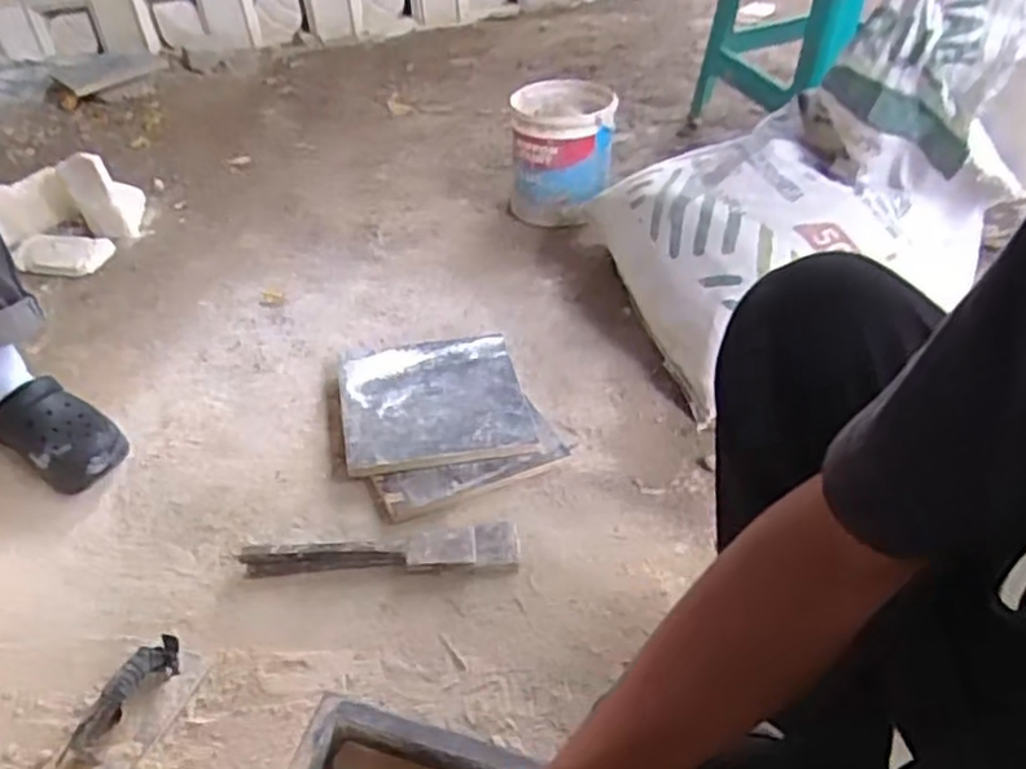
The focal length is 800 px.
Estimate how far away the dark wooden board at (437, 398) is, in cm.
111.0
